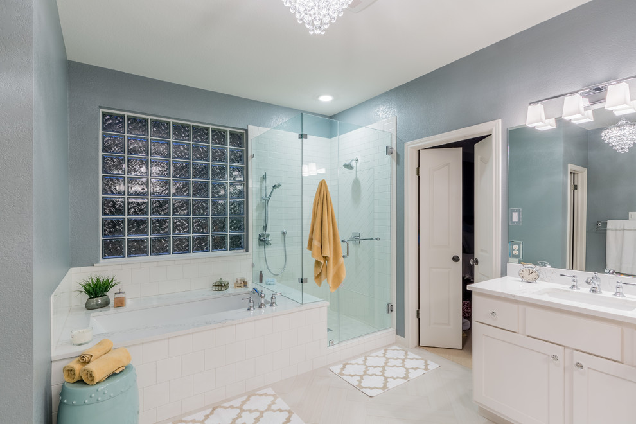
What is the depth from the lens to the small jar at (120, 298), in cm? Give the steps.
Edge pixels: (119, 288), (119, 307)
Real size across the line of sight ≈ 16.4 cm
Size in pixels = 307 − 288 = 19 px
Focal length ≈ 310 px
Distance = focal length × real size ÷ size in pixels = 310 × 16.4 ÷ 19 = 267.6 cm
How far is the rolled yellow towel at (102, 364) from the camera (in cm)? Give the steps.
Edge pixels: (82, 380), (129, 352)
Real size across the line of sight ≈ 28.9 cm
Size in pixels = √((129 − 82)² + (380 − 352)²) = 55 px
Distance = focal length × real size ÷ size in pixels = 310 × 28.9 ÷ 55 = 162.9 cm
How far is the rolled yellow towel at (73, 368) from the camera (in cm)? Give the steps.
Edge pixels: (75, 358), (75, 382)
Real size across the line of sight ≈ 12.3 cm
Size in pixels = 382 − 358 = 24 px
Distance = focal length × real size ÷ size in pixels = 310 × 12.3 ÷ 24 = 158.9 cm
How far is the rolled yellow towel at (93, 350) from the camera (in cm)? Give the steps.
Edge pixels: (80, 362), (111, 341)
Real size across the line of sight ≈ 21.0 cm
Size in pixels = √((111 − 80)² + (362 − 341)²) = 37 px
Distance = focal length × real size ÷ size in pixels = 310 × 21.0 ÷ 37 = 175.9 cm
